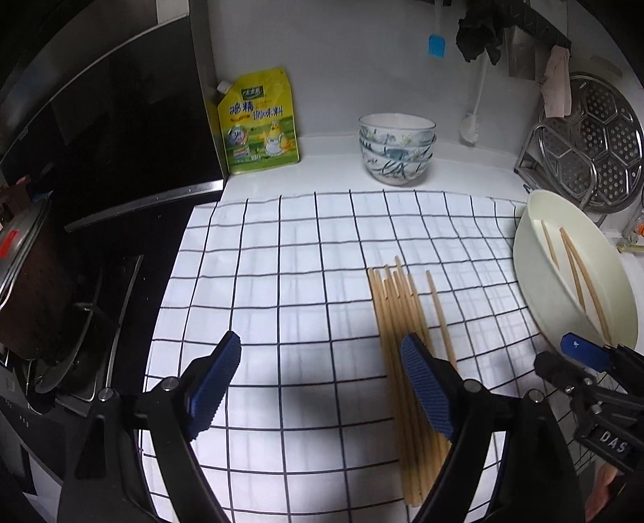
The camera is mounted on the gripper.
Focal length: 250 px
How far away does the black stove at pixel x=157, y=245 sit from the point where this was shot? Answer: 30.0 cm.
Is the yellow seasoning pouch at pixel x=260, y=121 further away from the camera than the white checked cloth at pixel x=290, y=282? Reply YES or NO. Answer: YES
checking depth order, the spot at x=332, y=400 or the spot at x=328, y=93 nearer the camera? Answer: The spot at x=332, y=400 is the nearer one.
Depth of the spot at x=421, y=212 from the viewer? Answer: It's about 31.6 cm away.
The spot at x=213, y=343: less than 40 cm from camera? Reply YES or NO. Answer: YES
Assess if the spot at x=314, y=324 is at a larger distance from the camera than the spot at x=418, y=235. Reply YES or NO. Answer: NO
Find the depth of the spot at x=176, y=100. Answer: I'd estimate 24.3 cm.
